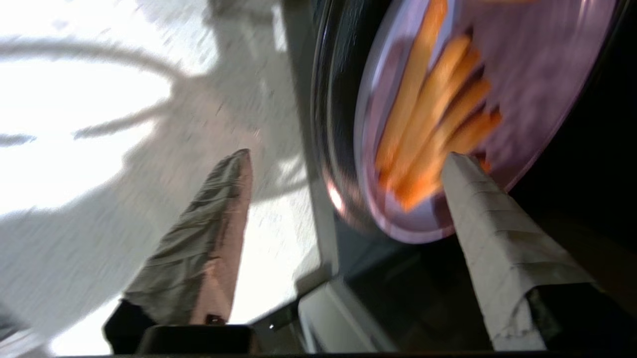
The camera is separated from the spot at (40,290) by 19.4 cm.
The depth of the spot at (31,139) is 15.8 cm.
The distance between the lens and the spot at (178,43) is 16.8 cm.
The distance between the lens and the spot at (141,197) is 19.5 cm.
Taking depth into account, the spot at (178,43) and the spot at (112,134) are 6.0 cm apart.
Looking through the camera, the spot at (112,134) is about 17.2 cm away.
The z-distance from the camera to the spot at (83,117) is 16.3 cm.
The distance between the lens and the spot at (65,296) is 20.5 cm.
